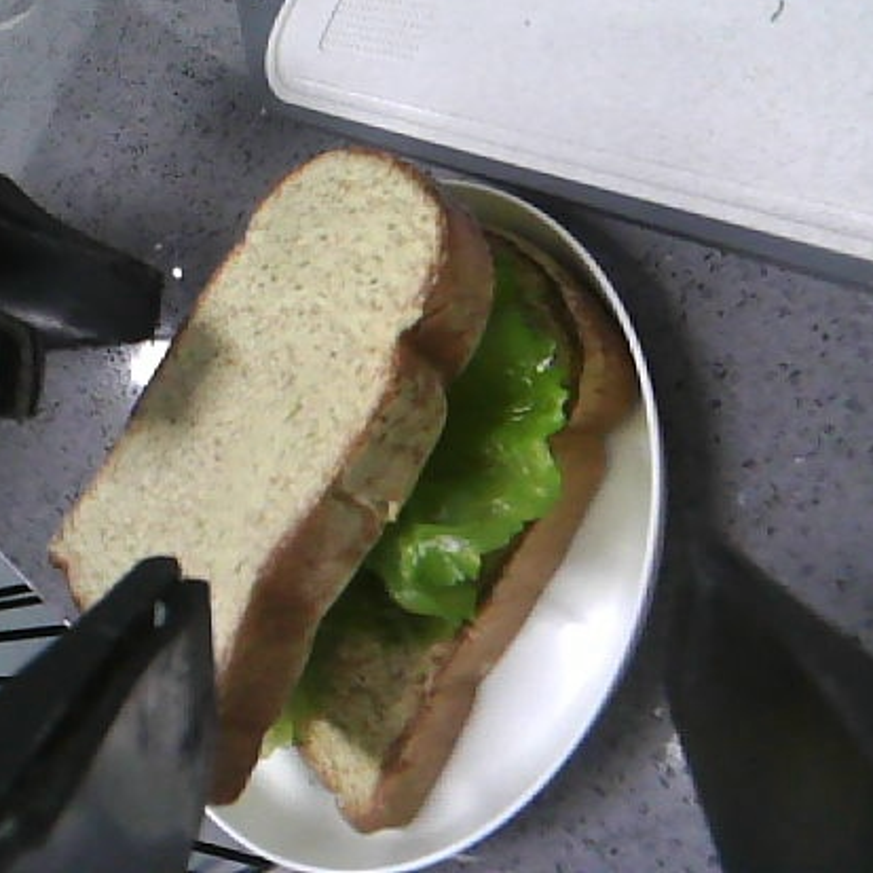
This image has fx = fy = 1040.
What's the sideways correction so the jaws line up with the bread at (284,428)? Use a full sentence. Compared with the fingertips, the bread at (284,428) sits off to the side by 0.033m left.
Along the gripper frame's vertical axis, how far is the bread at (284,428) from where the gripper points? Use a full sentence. The gripper's vertical error to the bread at (284,428), expressed in its own frame, is 0.029m down.
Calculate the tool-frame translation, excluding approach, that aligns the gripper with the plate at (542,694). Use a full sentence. To line the gripper up with the plate at (542,694) in its own frame, it should move 0.027m right and 0.092m down.
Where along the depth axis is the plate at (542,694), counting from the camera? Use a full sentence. The z-distance from the camera to the plate at (542,694) is 0.244m.
